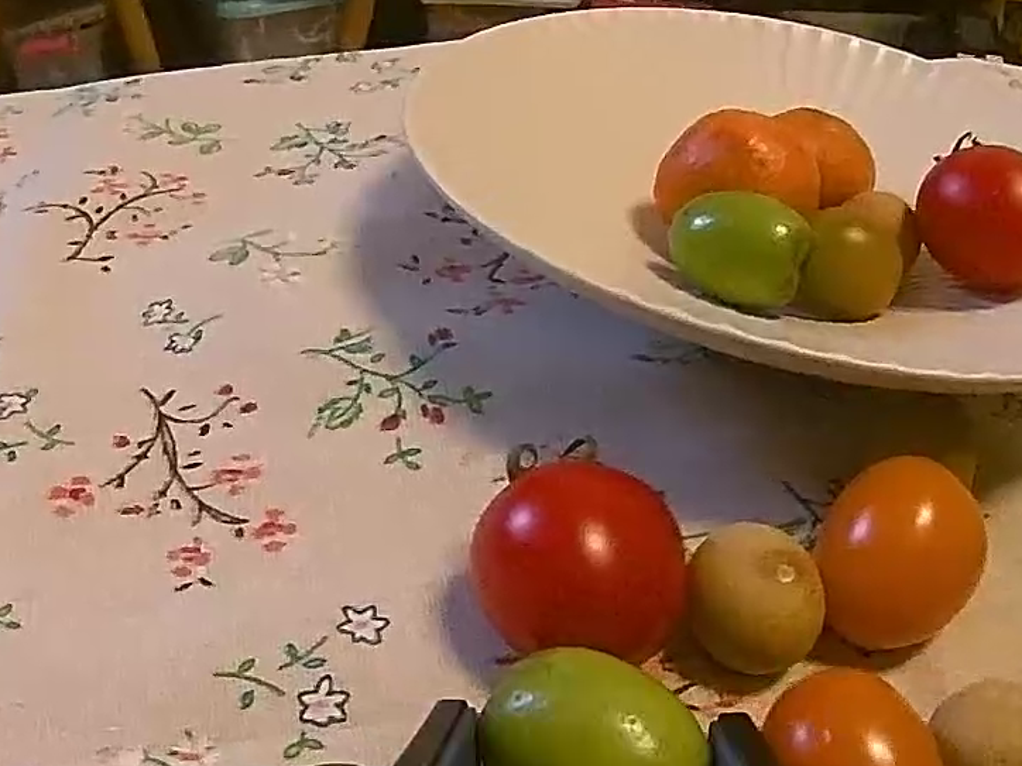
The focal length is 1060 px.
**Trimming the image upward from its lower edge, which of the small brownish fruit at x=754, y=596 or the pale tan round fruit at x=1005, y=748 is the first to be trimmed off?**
the pale tan round fruit

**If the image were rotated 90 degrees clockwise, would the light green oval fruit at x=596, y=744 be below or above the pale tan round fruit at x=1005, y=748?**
above

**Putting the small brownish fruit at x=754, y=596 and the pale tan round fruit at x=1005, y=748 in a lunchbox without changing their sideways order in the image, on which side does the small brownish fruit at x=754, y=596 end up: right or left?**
left

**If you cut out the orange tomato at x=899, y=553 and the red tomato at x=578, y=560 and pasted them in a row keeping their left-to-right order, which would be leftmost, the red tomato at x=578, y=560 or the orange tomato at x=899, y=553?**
the red tomato

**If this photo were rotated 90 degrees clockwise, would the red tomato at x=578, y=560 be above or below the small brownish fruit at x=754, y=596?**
above

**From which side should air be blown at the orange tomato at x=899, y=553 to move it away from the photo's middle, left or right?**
left

